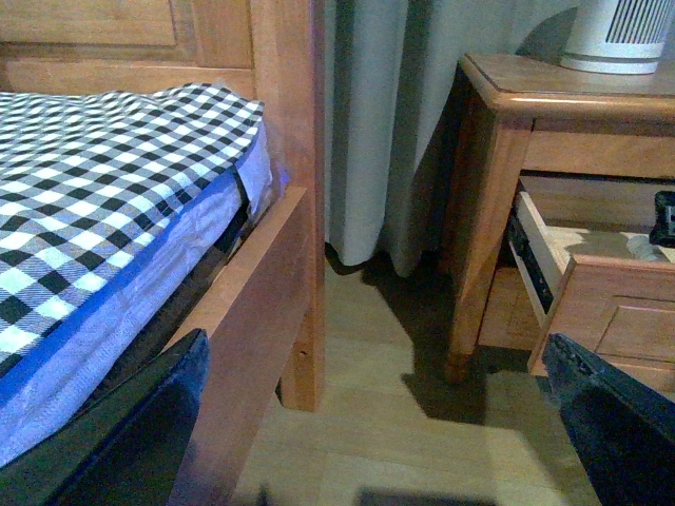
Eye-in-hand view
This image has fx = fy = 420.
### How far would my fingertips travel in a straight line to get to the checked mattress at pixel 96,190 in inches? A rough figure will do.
8

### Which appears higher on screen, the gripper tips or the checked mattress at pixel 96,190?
the checked mattress at pixel 96,190

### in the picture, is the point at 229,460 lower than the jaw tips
yes

